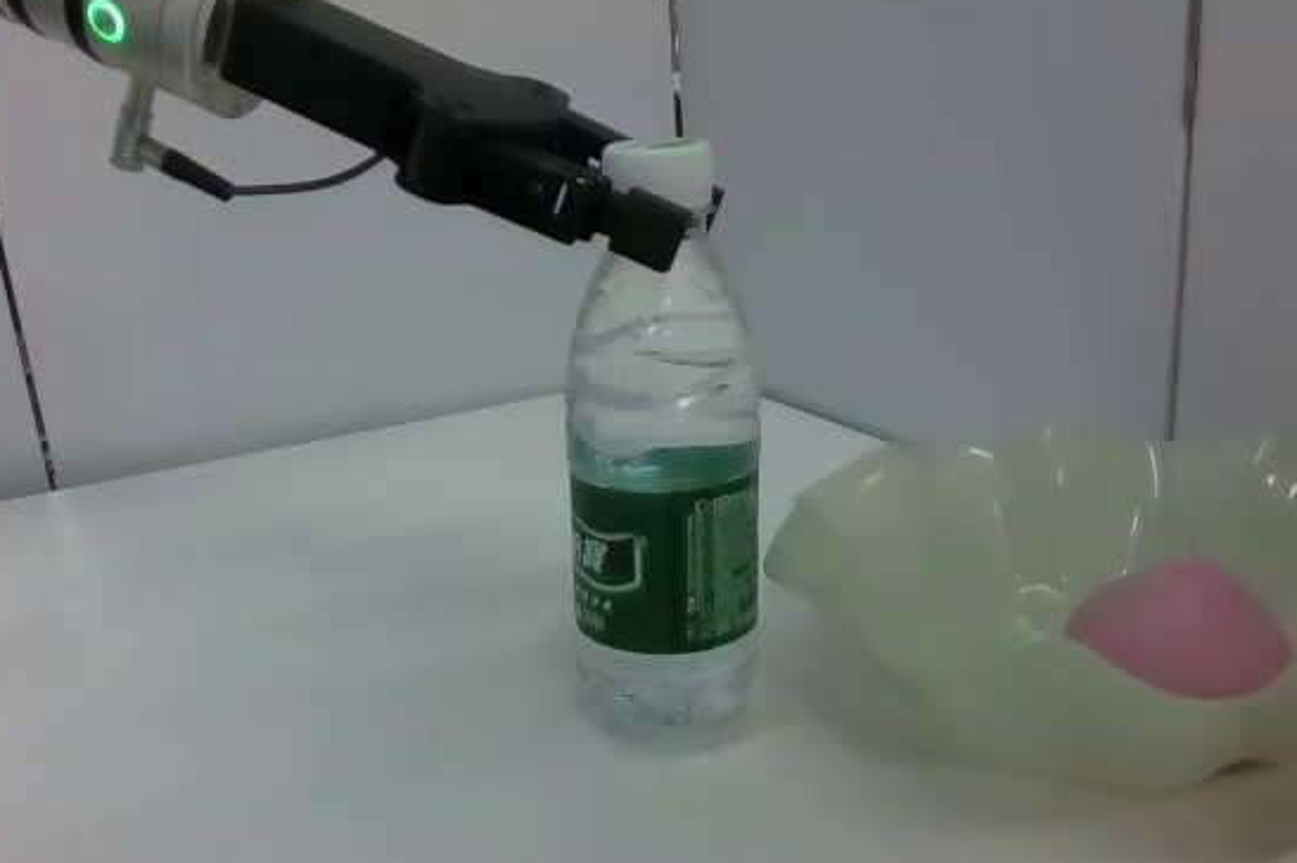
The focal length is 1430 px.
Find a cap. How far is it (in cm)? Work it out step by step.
Position in the image: (676, 169)
Edges: (605, 174), (714, 174)
Size in the image = 714 - 605 = 109 px
Real size: about 3.2 cm
Depth = focal length * real size / size in the image = 1430 * 3.2 / 109 = 42.0 cm
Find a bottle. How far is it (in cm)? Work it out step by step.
Position in the image: (662, 404)
Edges: (663, 143), (663, 745)
Size in the image = 745 - 143 = 602 px
Real size: about 18.9 cm
Depth = focal length * real size / size in the image = 1430 * 18.9 / 602 = 44.9 cm
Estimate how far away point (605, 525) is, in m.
0.436
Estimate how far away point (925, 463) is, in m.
0.541
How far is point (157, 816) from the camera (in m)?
0.445
